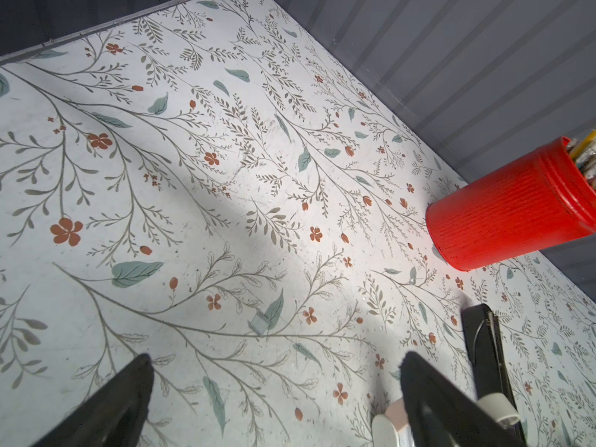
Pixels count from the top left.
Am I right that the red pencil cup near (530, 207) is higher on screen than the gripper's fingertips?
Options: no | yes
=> yes
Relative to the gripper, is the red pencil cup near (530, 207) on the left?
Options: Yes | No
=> No
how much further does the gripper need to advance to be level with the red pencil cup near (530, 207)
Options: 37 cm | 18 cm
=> 18 cm
